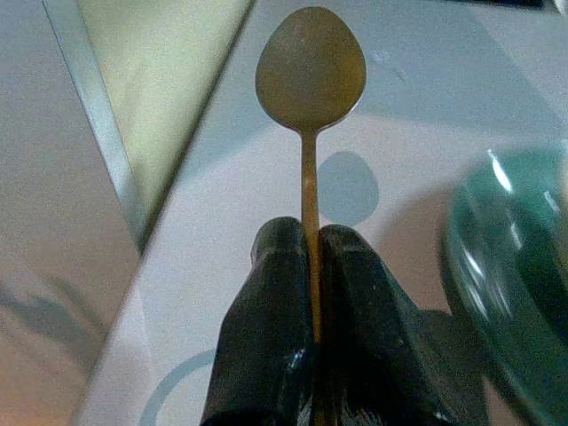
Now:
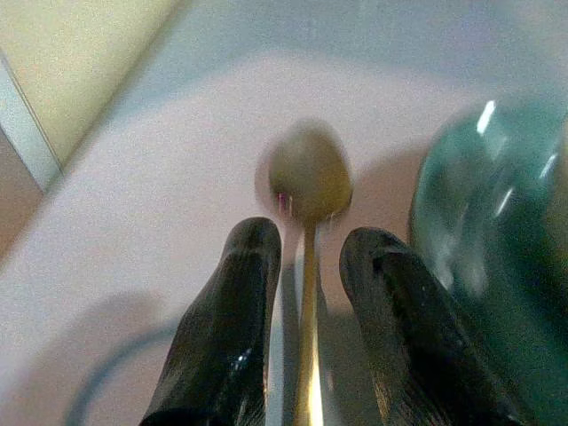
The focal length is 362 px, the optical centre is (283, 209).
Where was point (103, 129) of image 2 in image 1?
[177, 182]
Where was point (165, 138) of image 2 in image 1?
[228, 188]
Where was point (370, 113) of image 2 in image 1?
[398, 158]
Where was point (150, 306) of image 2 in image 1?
hidden
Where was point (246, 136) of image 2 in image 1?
[294, 183]
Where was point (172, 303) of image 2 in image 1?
hidden
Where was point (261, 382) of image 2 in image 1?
on the gripper
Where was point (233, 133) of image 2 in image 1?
[284, 181]
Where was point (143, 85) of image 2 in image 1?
[203, 142]
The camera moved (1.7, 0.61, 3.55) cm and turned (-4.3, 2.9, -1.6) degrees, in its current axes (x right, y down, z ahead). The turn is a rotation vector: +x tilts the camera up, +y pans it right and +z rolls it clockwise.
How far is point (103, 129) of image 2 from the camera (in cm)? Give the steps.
In image 1: (177, 182)
Lens distortion: small
Corrected for the turn = (177, 182) rotated by (4.3, -2.9, 1.6) degrees = (157, 151)
Shift in x = 157 − 103 = 54 px
Pixels from centre = 157 − 283 = -126 px
Depth = (focal length × move right − pixels from centre × move ahead) ÷ shift = (362 × 1.7 − (-126) × 3.55) ÷ 54 = (615.4 − (-447.3)) ÷ 54 = 1062.7 ÷ 54 = 19.7 cm
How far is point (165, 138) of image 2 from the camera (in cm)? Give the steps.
In image 1: (228, 188)
Lens distortion: small
Corrected for the turn = (228, 188) rotated by (4.3, -2.9, 1.6) degrees = (210, 158)
Shift in x = 210 − 165 = 45 px
Pixels from centre = 210 − 283 = -73 px
Depth = (focal length × move right − pixels from centre × move ahead) ÷ shift = (362 × 1.7 − (-73) × 3.55) ÷ 45 = (615.4 − (-259.15)) ÷ 45 = 874.55 ÷ 45 = 19.4 cm
